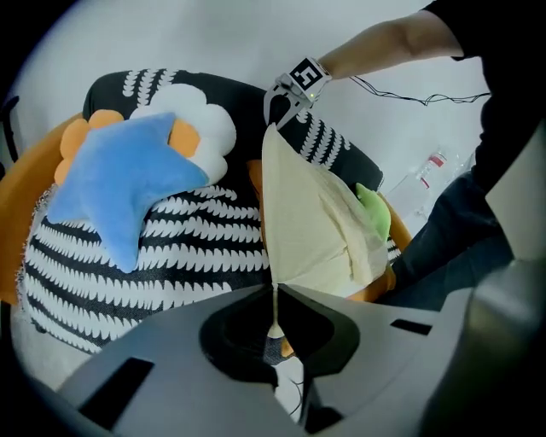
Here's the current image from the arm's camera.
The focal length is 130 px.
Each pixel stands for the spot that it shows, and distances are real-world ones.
distance point (256, 172) to point (387, 190): 1.213 metres
distant one of point (381, 180), point (299, 136): Point (381, 180)
point (387, 190) range from camera: 0.921 metres
